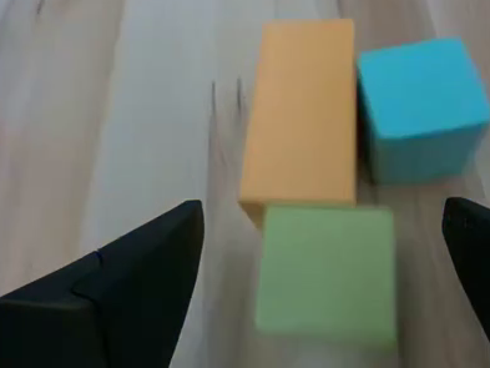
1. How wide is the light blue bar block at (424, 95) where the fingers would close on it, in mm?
31 millimeters
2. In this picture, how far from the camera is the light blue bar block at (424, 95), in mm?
106 millimeters
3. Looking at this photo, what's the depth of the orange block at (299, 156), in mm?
103 millimeters
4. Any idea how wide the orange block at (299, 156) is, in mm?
28 millimeters
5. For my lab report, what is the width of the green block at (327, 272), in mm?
29 millimeters
